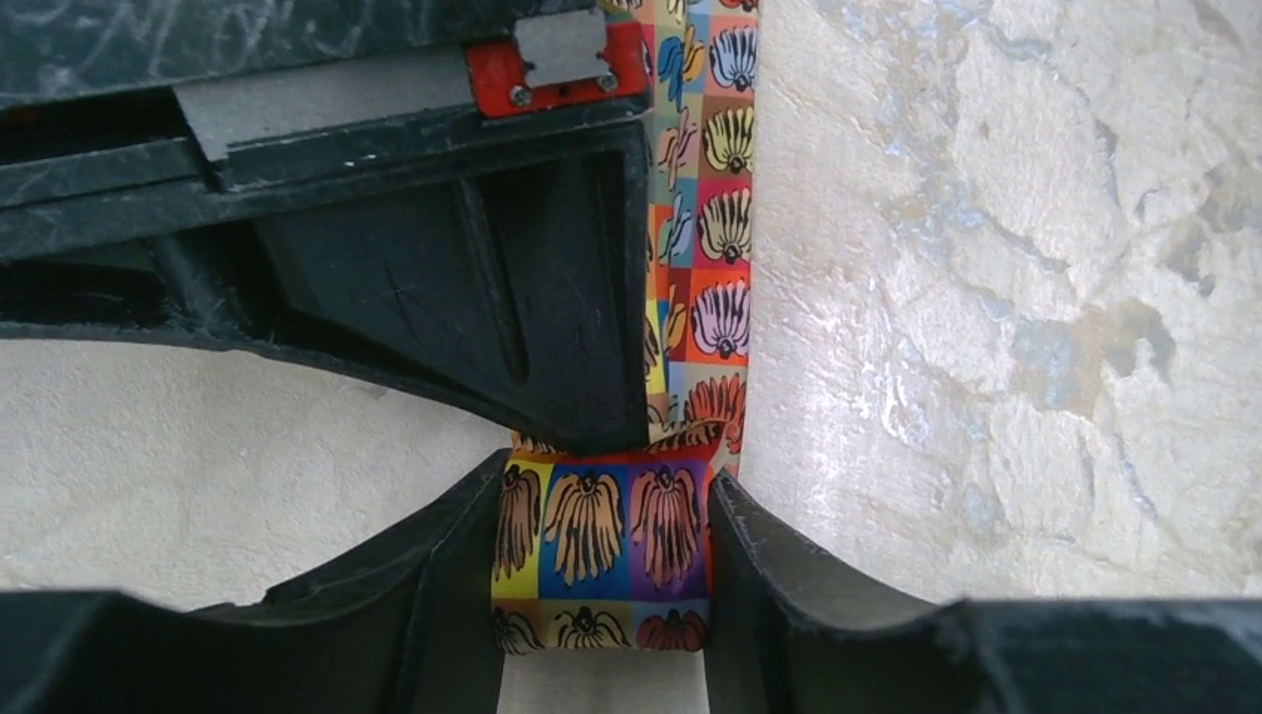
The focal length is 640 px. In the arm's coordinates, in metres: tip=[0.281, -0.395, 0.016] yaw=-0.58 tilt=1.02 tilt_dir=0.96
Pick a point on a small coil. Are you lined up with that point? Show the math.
Small coil: pixel (603, 551)
Spot straight below the gripper: (607, 465)
Error right in the picture ≈ 0.000 m
Error up in the picture ≈ -0.016 m
Picture right, in the arm's axes = (cos(yaw), sin(yaw)) = (cos(-0.58), sin(-0.58)) = (0.836, -0.548)
Picture up, in the arm's axes = (-sin(yaw), cos(yaw)) = (0.548, 0.836)
Move = error right × picture right + error up × picture up = 0.000 × (0.836, -0.548) + (-0.016) × (0.548, 0.836) = (-0.009, -0.013) m
Goal = tip + move = (0.281, -0.395) + (-0.009, -0.013) = (0.272, -0.408) m
Length of the move = √((-0.009)² + (-0.013)²) = 0.016 m
Lined up (within 0.02 m)? 0.016 < 0.02, so yes
